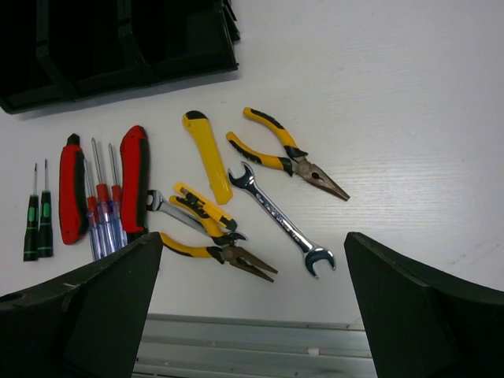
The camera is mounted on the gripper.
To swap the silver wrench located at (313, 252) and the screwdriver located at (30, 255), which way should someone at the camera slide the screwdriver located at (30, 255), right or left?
right
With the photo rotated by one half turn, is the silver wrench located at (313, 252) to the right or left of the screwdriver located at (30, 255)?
left
